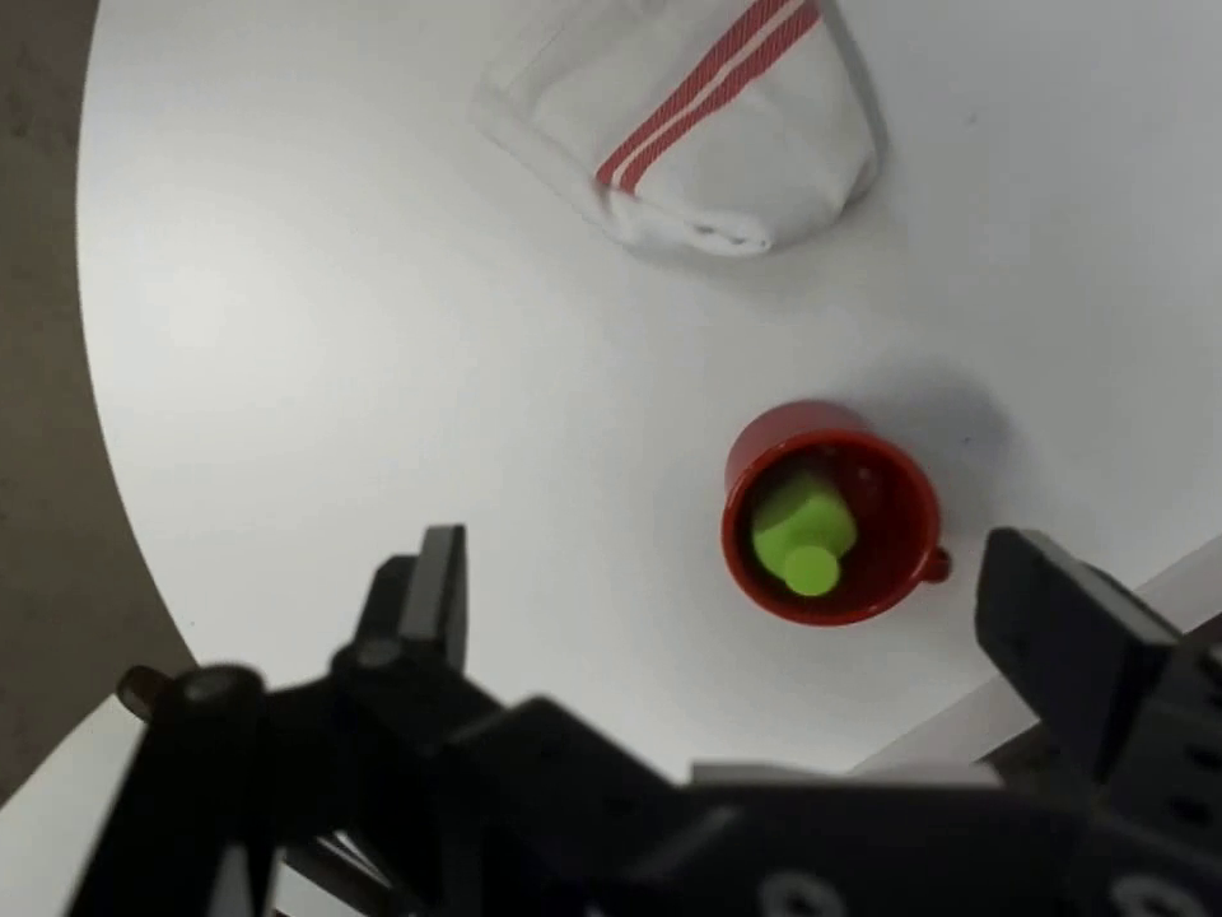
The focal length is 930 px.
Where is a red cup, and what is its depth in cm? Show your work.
Location: (810, 434)
Edges: (801, 401), (852, 622)
Span in the image = √((852 - 801)² + (622 - 401)²) = 227 px
Actual span ≈ 11.4 cm
Distance = focal length · actual span / span in the image = 930 · 11.4 / 227 = 46.7 cm
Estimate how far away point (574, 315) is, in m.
0.493
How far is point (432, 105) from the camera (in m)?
0.471
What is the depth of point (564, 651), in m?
0.569
